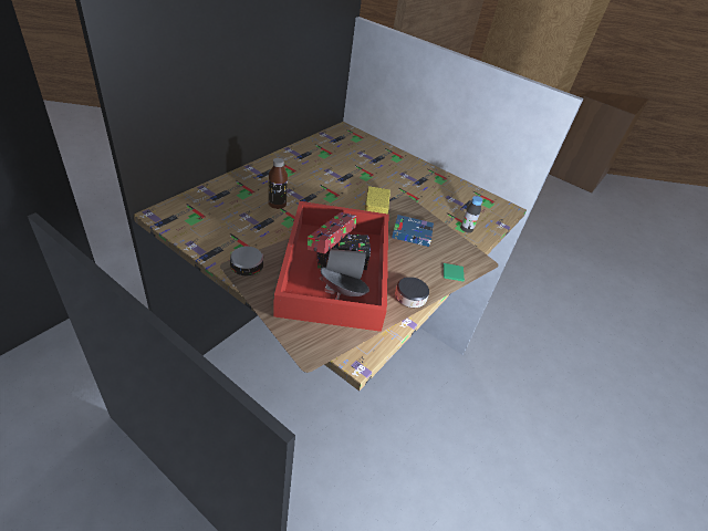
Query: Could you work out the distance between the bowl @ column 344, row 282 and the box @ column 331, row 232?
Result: The Euclidean distance from the bowl @ column 344, row 282 to the box @ column 331, row 232 measures 0.13 m.
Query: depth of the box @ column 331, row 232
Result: From the lens, the box @ column 331, row 232 is about 1.20 m away.
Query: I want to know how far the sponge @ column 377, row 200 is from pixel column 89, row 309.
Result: Straight-line distance, the sponge @ column 377, row 200 to pixel column 89, row 309: 0.85 m.
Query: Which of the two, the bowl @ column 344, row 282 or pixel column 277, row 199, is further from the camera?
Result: In this photo, of the bowl @ column 344, row 282 and pixel column 277, row 199, the more distant one is pixel column 277, row 199.
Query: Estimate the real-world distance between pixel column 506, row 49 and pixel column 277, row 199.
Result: From pixel column 506, row 49 to pixel column 277, row 199 it is 1.65 m.
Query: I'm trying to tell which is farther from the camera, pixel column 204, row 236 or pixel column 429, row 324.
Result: Of pixel column 204, row 236 and pixel column 429, row 324, the more distant from the viewpoint is pixel column 429, row 324.
